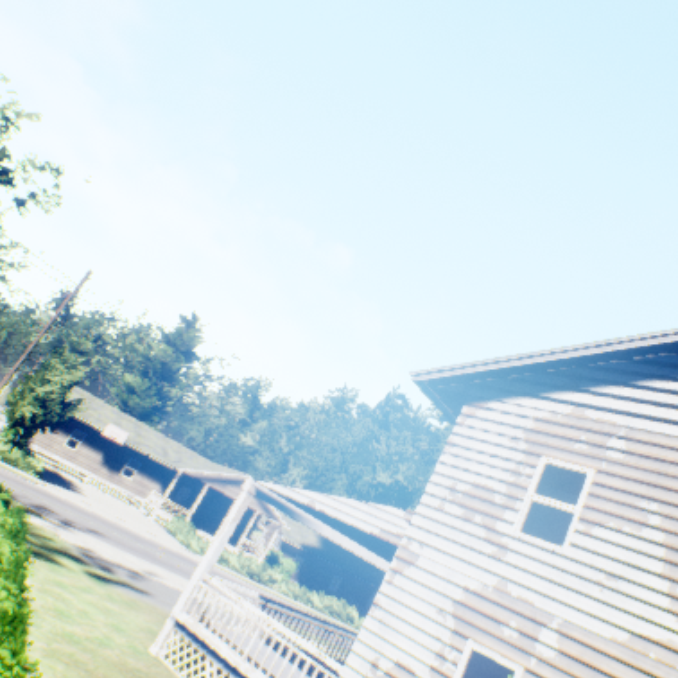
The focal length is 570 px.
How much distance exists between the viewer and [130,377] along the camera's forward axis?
2493 inches

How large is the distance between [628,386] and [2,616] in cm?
999

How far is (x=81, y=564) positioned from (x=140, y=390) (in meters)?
44.5

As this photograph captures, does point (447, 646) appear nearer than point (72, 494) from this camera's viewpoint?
Yes

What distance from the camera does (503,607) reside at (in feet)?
30.5

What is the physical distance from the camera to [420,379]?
41.5 ft

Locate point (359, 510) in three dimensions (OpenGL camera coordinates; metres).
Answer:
(0.49, -3.76, -12.17)

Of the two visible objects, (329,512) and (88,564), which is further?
(88,564)

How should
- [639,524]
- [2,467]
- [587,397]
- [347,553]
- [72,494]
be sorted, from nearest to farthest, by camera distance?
[639,524] < [587,397] < [2,467] < [72,494] < [347,553]

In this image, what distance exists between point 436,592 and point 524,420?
146 inches

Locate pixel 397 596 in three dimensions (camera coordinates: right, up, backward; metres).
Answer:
(1.13, -4.92, -10.51)

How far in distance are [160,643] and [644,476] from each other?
36.5ft

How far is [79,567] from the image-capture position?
708 inches

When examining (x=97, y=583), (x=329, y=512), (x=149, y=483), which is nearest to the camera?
(x=329, y=512)

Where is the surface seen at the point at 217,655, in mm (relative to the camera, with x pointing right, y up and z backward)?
(-2558, -6870, -12174)

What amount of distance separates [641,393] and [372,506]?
19.1 feet

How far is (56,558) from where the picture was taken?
57.9ft

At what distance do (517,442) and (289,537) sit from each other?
55.1 meters

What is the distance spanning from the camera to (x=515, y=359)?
37.5 feet

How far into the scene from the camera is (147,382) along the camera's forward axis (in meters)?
61.6

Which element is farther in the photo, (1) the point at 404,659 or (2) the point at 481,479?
(2) the point at 481,479

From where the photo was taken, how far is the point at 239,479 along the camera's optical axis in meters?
48.8

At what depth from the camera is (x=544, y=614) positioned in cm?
885
